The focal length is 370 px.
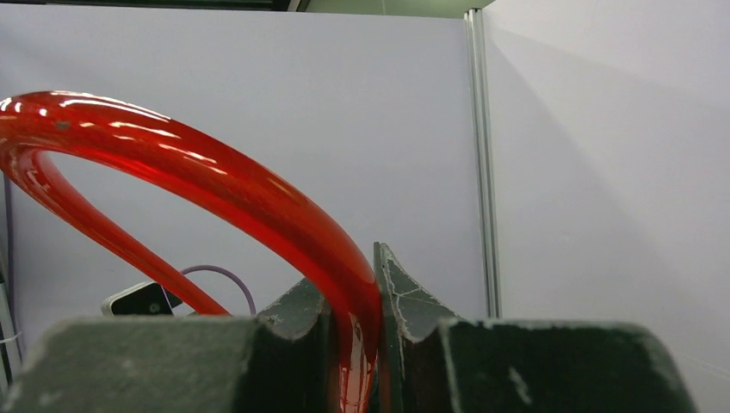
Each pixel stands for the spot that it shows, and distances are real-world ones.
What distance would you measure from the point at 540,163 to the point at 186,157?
33.09 inches

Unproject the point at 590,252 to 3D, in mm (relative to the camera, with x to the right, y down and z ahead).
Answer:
(438, 87, 714)

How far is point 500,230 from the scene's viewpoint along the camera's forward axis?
94.3 cm

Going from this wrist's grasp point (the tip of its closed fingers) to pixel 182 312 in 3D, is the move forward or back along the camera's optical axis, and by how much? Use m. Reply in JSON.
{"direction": "forward", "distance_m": 0.181}

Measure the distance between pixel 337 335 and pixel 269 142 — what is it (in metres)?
0.742

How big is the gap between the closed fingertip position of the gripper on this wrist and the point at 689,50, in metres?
0.642

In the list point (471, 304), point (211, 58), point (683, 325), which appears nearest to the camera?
point (683, 325)

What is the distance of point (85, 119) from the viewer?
0.074 m

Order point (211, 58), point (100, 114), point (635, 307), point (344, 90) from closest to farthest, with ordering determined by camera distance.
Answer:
point (100, 114) < point (635, 307) < point (211, 58) < point (344, 90)

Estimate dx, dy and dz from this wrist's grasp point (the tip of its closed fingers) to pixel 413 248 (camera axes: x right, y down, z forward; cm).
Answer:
(12.6, 8.3, 76.8)

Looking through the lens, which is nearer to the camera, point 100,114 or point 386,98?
point 100,114

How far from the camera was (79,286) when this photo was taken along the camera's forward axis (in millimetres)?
697

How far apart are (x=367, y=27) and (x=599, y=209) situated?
24.07 inches

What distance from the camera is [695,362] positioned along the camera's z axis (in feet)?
1.870

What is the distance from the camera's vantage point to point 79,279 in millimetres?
696

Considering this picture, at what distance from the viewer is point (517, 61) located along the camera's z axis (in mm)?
814

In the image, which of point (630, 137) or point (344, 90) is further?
point (344, 90)

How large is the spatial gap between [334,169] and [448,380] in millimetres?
812

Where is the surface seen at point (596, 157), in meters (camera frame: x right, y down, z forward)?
(0.427, -0.093, 0.675)

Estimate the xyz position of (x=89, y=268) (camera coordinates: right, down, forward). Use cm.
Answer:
(-52.0, 11.4, 70.0)

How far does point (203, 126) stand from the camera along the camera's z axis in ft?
2.447

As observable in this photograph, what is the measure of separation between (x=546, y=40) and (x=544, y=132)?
0.598 feet

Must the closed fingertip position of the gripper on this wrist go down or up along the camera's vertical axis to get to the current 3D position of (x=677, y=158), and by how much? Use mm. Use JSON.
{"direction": "up", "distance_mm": 91}

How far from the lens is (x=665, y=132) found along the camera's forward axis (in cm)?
56.5

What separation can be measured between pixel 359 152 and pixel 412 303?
78.2cm

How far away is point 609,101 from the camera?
0.639 meters

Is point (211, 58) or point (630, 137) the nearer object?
point (630, 137)
